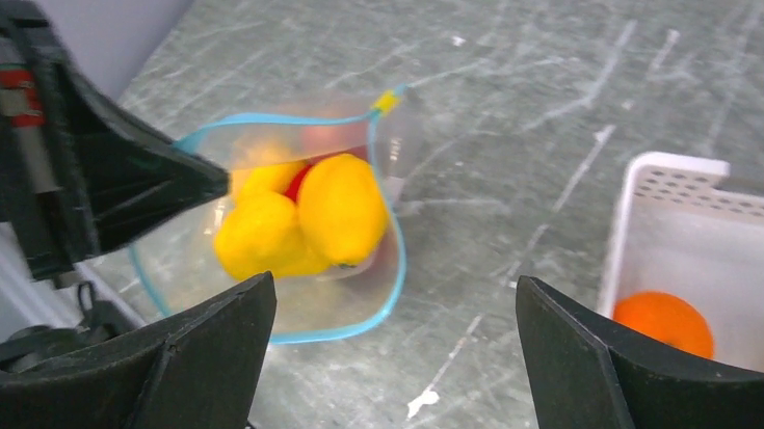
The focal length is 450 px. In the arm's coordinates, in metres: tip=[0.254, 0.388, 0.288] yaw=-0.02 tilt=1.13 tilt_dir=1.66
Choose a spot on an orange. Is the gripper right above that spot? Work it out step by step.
Orange: at (654, 313)
Going straight down, the gripper lands at: (479, 320)
Offset right in the image ≈ 0.131 m
Offset up in the image ≈ 0.001 m
Image right, in the arm's axes = (cos(yaw), sin(yaw)) = (cos(-0.02), sin(-0.02)) = (1.000, -0.020)
Image up, in the arm's axes = (-sin(yaw), cos(yaw)) = (0.020, 1.000)
Move = offset right × image right + offset up × image up = 0.131 × (1.000, -0.020) + 0.001 × (0.020, 1.000) = (0.131, -0.002) m
New position = tip + move = (0.254, 0.388) + (0.131, -0.002) = (0.385, 0.386) m
Distance to move = √(0.131² + (-0.002)²) = 0.131 m
Lined up (within 0.02 m)? 0.131 ≥ 0.02, so no
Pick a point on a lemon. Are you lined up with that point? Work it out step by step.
Lemon: at (342, 210)
Going straight down, the gripper lands at: (479, 320)
Offset right in the image ≈ -0.080 m
Offset up in the image ≈ 0.071 m
Image right, in the arm's axes = (cos(yaw), sin(yaw)) = (cos(-0.02), sin(-0.02)) = (1.000, -0.020)
Image up, in the arm's axes = (-sin(yaw), cos(yaw)) = (0.020, 1.000)
Move = offset right × image right + offset up × image up = -0.080 × (1.000, -0.020) + 0.071 × (0.020, 1.000) = (-0.079, 0.073) m
New position = tip + move = (0.254, 0.388) + (-0.079, 0.073) = (0.175, 0.461) m
Distance to move = √((-0.079)² + 0.073²) = 0.108 m
Lined up (within 0.02 m)? 0.108 ≥ 0.02, so no
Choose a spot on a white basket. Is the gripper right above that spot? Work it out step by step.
White basket: at (740, 250)
Going straight down, the gripper lands at: (479, 320)
Offset right in the image ≈ 0.220 m
Offset up in the image ≈ 0.054 m
Image right, in the arm's axes = (cos(yaw), sin(yaw)) = (cos(-0.02), sin(-0.02)) = (1.000, -0.020)
Image up, in the arm's axes = (-sin(yaw), cos(yaw)) = (0.020, 1.000)
Move = offset right × image right + offset up × image up = 0.220 × (1.000, -0.020) + 0.054 × (0.020, 1.000) = (0.221, 0.050) m
New position = tip + move = (0.254, 0.388) + (0.221, 0.050) = (0.475, 0.438) m
Distance to move = √(0.221² + 0.050²) = 0.227 m
Lined up (within 0.02 m)? 0.227 ≥ 0.02, so no
